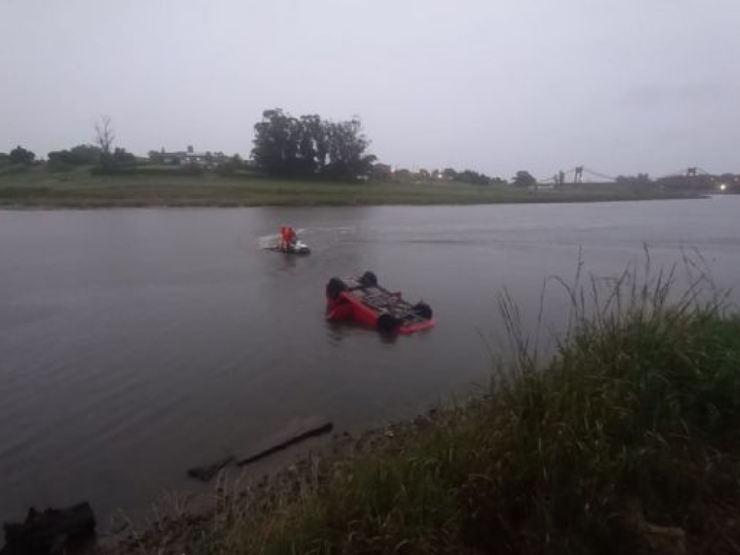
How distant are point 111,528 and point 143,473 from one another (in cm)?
121

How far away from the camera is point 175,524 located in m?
5.52

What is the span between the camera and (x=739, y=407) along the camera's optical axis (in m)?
4.44

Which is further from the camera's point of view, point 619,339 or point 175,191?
point 175,191

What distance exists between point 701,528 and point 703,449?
0.84m

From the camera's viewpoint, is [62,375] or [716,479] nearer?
[716,479]

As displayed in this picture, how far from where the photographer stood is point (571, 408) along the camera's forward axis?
392 centimetres

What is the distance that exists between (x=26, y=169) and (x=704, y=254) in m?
83.9

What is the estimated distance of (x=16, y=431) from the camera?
812cm

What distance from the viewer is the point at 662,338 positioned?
15.5 ft

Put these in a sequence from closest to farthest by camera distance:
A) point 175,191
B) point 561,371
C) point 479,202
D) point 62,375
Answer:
point 561,371, point 62,375, point 175,191, point 479,202

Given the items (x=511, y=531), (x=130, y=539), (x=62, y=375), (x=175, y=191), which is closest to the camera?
(x=511, y=531)

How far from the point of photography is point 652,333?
4.81m

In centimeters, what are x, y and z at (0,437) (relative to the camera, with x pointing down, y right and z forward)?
(246, -567, 795)

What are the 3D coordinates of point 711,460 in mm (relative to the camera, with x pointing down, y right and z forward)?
(1319, 2456, 3914)

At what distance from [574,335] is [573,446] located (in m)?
1.71

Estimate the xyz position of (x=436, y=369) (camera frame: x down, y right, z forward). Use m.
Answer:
(1.91, 1.36, 11.05)

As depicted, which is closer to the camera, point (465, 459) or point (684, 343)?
point (465, 459)

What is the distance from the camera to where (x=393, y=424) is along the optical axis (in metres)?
8.21

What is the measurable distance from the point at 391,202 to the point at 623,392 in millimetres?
66815

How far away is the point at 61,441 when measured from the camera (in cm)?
781

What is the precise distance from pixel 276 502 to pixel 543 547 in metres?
2.65

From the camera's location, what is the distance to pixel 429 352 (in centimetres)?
1219
